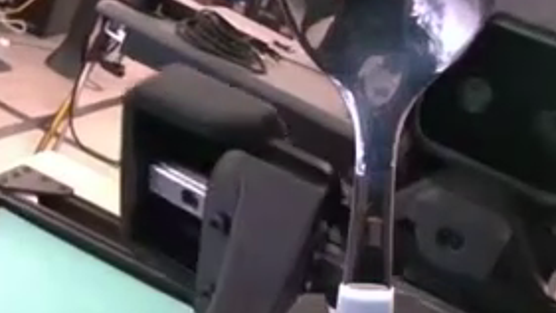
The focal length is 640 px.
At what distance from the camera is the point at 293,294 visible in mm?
145

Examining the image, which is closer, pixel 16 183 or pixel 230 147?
pixel 230 147

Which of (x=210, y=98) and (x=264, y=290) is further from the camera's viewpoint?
(x=210, y=98)

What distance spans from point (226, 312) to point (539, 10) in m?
0.09

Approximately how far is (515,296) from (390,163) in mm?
77

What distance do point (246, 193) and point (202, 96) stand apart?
0.117 feet

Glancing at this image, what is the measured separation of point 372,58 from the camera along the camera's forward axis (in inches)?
3.66

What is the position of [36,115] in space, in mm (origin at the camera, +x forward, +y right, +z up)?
(3185, -1175, 193)

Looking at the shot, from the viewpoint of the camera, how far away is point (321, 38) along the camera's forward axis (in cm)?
9.5

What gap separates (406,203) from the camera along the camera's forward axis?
15.7cm

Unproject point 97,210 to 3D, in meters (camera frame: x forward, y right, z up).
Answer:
(0.651, -0.182, -0.056)

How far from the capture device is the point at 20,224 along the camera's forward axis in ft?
1.93

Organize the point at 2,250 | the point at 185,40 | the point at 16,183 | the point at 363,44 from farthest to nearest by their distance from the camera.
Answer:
1. the point at 185,40
2. the point at 16,183
3. the point at 2,250
4. the point at 363,44

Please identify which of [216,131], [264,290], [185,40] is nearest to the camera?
[264,290]

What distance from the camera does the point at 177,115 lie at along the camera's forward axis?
16.5 centimetres

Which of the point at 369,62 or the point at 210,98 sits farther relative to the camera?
the point at 210,98

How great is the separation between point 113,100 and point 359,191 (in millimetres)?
3628

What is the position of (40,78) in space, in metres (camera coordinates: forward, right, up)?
(3.684, -1.331, 0.432)

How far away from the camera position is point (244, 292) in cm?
13.9

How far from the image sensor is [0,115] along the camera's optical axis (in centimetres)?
304.6

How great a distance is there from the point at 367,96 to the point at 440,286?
3.20 inches

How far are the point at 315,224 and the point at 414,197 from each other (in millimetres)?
27

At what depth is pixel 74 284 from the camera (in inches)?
21.31
